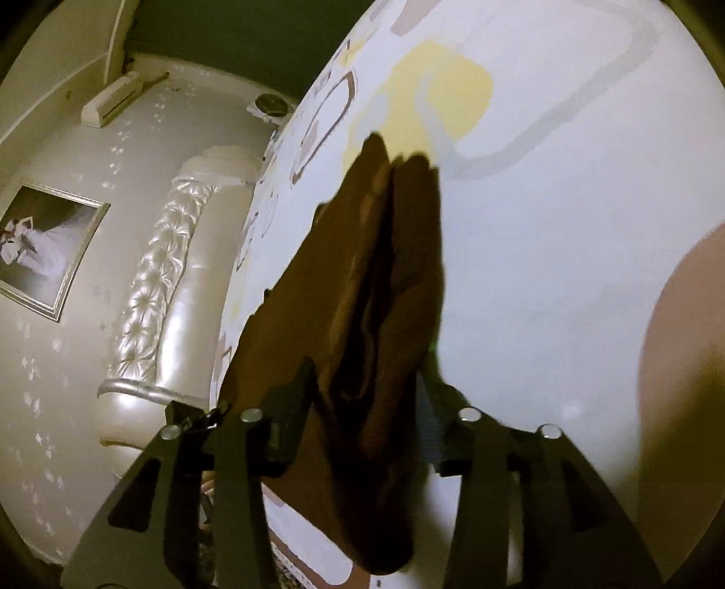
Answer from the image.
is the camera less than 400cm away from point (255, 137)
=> yes
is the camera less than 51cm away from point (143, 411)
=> no
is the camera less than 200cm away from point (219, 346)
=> yes
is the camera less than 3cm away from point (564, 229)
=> no
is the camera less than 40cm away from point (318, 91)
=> no
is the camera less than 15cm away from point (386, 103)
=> no
